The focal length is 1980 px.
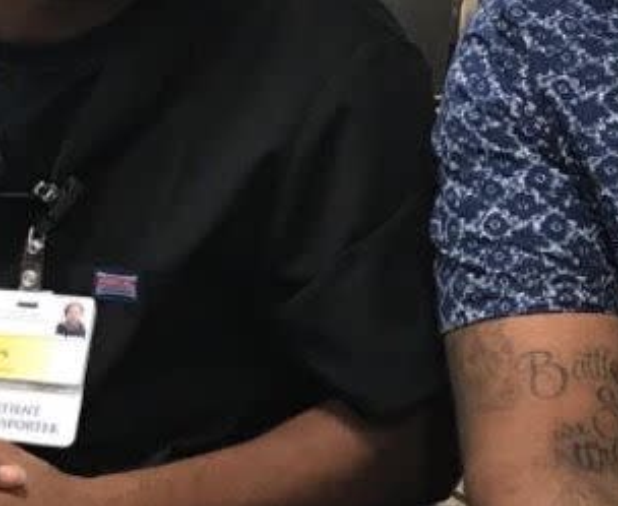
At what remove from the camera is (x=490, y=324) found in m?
1.69

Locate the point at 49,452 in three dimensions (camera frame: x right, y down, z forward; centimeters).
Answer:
(-23, 18, 179)

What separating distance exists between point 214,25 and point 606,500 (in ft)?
1.98

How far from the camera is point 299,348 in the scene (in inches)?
70.8

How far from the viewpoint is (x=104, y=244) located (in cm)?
181

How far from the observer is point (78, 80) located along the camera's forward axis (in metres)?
1.86

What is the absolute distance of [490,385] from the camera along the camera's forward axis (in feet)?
5.48

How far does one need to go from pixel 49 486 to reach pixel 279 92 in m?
0.42

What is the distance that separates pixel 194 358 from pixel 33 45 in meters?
0.34

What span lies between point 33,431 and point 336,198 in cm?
34

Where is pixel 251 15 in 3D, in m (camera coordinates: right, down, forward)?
(-0.06, -0.23, 1.89)

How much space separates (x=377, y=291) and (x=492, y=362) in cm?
15

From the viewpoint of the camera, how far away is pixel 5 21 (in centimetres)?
191

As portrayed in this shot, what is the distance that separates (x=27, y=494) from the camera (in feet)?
5.48

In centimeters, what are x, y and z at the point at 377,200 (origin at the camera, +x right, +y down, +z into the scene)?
(6, -5, 181)

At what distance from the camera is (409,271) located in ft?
5.90

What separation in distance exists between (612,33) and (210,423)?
510 millimetres

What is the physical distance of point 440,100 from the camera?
1.88 meters
